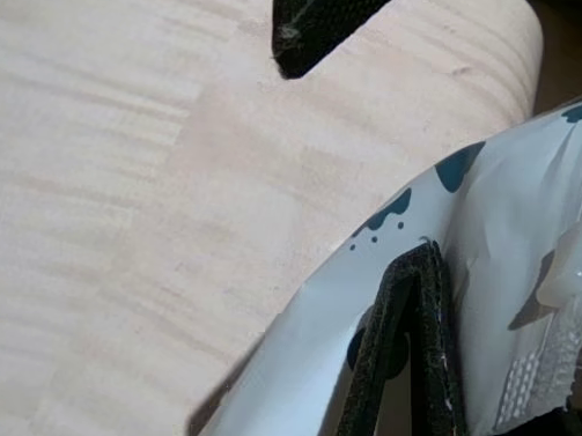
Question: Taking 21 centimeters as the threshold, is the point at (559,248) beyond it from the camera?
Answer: Nope

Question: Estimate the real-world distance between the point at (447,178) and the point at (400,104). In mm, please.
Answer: 170 millimeters

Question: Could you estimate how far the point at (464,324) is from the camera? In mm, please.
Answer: 100 millimeters

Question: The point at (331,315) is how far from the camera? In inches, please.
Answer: 5.2 inches

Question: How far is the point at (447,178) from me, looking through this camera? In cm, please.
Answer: 13.4 centimeters

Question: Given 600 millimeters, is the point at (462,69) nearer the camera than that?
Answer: Yep

